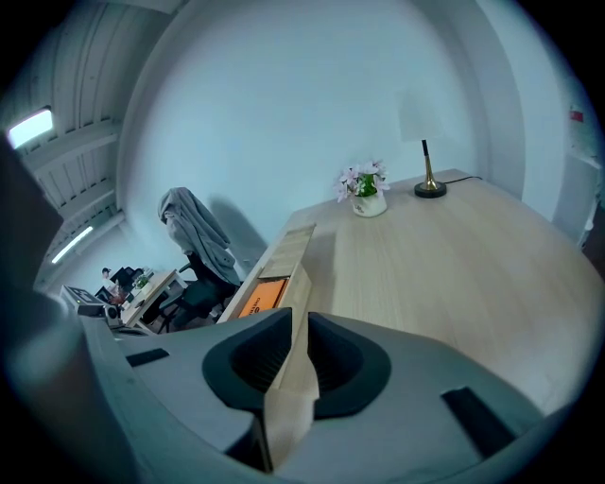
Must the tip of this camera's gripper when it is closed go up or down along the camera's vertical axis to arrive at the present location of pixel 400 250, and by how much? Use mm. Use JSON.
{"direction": "up", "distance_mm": 26}

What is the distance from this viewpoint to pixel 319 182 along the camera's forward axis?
31.15 inches

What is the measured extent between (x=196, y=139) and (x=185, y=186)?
1.580ft

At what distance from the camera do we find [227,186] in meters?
0.97

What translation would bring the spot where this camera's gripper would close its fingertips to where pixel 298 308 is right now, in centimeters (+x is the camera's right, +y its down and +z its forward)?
(0.0, 8.4, 16.1)

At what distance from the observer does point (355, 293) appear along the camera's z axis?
0.900ft

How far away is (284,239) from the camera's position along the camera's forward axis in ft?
1.52

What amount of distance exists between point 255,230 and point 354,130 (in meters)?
0.96

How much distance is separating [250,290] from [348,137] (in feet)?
2.60

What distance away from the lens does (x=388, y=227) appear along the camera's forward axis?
39.7 centimetres

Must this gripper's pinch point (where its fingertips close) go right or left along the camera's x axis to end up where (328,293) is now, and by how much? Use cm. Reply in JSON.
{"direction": "right", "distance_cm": 6.7}

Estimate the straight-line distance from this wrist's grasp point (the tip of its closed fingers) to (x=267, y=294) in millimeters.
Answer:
172

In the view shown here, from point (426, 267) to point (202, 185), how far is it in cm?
144.8

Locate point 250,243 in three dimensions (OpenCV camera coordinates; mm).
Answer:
(-450, 31, 1227)

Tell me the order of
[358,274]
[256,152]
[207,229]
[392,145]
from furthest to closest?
[207,229], [256,152], [392,145], [358,274]

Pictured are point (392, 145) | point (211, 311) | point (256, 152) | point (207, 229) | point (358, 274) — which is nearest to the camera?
point (358, 274)

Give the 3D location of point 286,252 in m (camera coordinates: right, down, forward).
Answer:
(-0.039, 0.035, 0.378)

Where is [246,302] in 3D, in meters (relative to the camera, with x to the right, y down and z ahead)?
(-0.118, 0.132, 0.278)

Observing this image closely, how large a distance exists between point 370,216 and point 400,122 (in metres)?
0.37

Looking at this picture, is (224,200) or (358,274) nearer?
(358,274)

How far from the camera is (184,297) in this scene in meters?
0.83

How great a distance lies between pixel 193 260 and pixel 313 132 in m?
1.04

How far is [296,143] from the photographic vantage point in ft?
2.29

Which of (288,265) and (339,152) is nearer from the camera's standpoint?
(288,265)

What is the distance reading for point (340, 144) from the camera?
2.114ft

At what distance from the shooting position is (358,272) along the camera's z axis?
0.32 meters

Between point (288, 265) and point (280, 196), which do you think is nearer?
point (288, 265)
